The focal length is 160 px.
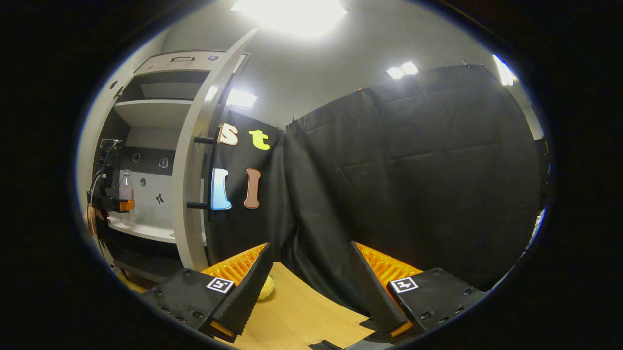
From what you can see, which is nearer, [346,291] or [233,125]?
[346,291]

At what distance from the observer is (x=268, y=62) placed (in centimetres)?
154.1

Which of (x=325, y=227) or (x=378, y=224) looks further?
(x=325, y=227)

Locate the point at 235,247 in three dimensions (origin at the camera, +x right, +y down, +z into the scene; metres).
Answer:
(-0.549, 0.596, 0.940)

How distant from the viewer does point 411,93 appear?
2.184 ft

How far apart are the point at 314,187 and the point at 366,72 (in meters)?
2.00

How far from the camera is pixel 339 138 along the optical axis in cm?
105.1

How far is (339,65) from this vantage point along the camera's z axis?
5.304 ft

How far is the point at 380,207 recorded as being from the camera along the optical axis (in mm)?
782

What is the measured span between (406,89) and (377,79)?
1557 mm

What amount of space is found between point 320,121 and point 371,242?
41.84 inches

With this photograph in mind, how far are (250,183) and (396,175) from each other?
3.238ft

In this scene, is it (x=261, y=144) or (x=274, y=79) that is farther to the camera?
(x=274, y=79)

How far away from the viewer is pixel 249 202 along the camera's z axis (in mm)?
1095

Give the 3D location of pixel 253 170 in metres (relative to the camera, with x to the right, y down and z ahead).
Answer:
(-0.451, -0.038, 1.165)

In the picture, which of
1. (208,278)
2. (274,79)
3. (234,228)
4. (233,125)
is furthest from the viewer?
(274,79)

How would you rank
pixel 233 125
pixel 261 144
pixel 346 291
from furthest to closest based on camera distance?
pixel 261 144, pixel 233 125, pixel 346 291

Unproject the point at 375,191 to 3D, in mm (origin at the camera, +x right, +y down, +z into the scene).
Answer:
(357, 100, 821)

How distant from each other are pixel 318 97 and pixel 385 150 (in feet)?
6.20

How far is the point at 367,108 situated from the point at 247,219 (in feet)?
4.00

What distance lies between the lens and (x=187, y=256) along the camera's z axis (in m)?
0.13

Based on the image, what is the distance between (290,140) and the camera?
149.6 cm

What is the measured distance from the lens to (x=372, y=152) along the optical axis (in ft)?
2.83
